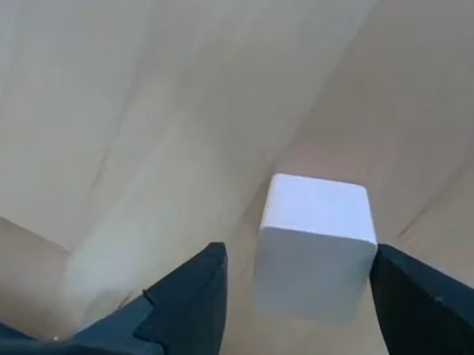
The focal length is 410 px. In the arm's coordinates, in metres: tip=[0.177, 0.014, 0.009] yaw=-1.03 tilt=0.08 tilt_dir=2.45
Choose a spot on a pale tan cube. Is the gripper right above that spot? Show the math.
Pale tan cube: at (313, 246)
Where the gripper would land: (297, 267)
Error right in the picture ≈ 0.004 m
Error up in the picture ≈ 0.012 m
Picture right, in the arm's axes = (cos(yaw), sin(yaw)) = (cos(-1.03), sin(-1.03)) = (0.515, -0.857)
Picture up, in the arm's axes = (-sin(yaw), cos(yaw)) = (0.857, 0.515)
Move = error right × picture right + error up × picture up = 0.004 × (0.515, -0.857) + 0.012 × (0.857, 0.515) = (0.012, 0.003) m
Target = tip + move = (0.177, 0.014) + (0.012, 0.003) = (0.189, 0.017) m
Length of the move = √(0.012² + 0.003²) = 0.012 m
Lined up (within 0.02 m)? 0.012 < 0.02, so yes
